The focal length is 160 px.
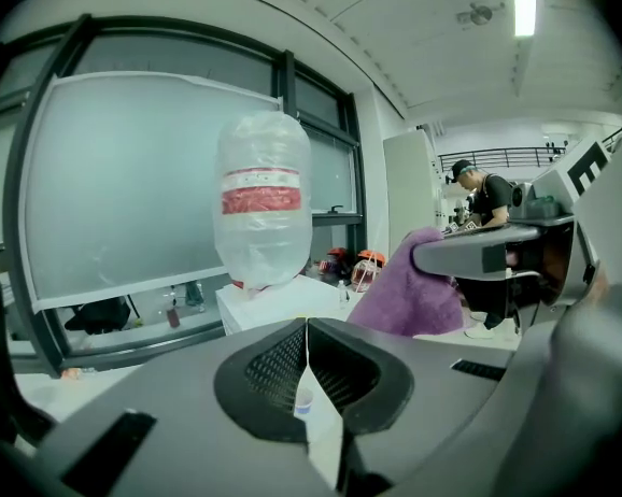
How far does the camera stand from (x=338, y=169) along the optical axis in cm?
145.1

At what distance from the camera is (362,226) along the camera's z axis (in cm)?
166.7

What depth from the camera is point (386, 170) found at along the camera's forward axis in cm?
140.6

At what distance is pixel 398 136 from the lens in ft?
4.090

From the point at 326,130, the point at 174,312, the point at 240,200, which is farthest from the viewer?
the point at 326,130

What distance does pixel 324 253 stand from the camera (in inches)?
74.86

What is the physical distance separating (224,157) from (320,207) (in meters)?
1.058

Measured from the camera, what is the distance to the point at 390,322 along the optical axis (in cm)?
14.7

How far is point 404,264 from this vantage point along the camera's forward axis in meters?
0.141

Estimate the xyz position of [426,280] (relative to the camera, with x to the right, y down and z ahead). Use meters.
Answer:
(0.105, 0.030, 0.131)

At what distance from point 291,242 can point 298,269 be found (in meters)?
0.092

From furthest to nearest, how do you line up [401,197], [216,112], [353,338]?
[401,197] > [216,112] > [353,338]

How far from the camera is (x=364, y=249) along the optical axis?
1682 millimetres

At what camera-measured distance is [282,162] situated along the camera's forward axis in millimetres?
335

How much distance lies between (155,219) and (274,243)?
28.86 inches

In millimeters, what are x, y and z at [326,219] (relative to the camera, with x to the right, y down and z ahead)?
(129, -234, 1315)

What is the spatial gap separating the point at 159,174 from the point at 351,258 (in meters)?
1.759

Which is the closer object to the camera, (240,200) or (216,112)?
(240,200)

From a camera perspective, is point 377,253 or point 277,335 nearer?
point 277,335

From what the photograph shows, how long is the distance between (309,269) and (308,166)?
4.973 ft

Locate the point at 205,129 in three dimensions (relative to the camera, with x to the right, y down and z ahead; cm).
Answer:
(-59.5, -66.9, 67.8)

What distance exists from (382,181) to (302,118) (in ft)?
3.068
